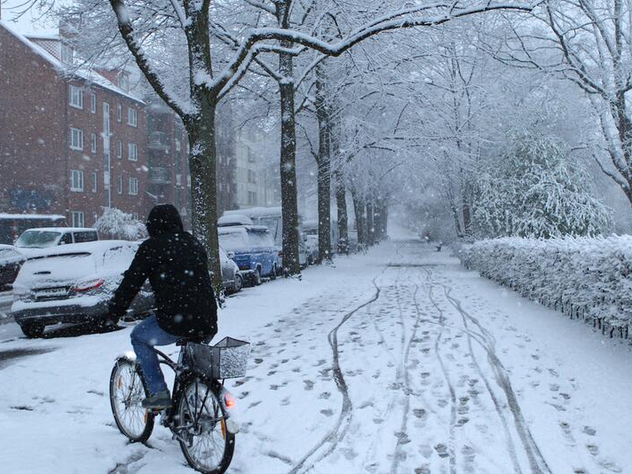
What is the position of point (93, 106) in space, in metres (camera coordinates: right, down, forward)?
(-15.96, -9.41, 43.99)

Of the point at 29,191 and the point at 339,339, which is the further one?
the point at 29,191

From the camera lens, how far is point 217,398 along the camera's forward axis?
161 inches

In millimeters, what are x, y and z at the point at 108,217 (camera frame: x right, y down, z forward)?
(-12720, -1171, 37570)

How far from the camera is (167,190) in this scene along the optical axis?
55840 millimetres

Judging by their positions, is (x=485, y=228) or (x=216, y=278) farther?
(x=485, y=228)

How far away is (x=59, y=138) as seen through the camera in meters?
40.4

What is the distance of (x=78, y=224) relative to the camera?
139 feet

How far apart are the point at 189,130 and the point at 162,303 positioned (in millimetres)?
8787

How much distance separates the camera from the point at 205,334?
4.44 metres

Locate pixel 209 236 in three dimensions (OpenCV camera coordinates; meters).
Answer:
(-2.25, -0.01, 12.82)

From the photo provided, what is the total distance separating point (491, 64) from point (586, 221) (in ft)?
27.1

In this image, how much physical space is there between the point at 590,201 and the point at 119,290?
80.7ft

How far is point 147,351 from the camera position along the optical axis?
452cm

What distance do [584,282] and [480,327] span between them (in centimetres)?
185

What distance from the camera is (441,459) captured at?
4528 millimetres

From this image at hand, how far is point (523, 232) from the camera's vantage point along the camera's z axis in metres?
25.4

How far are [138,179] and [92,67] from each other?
36.1 metres

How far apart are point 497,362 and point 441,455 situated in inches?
131

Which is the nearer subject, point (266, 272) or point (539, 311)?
point (539, 311)

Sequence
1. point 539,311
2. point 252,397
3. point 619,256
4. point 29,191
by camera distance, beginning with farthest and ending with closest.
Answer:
1. point 29,191
2. point 539,311
3. point 619,256
4. point 252,397

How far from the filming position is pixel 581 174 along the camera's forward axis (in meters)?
26.1

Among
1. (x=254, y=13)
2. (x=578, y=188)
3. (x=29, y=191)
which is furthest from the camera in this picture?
(x=29, y=191)
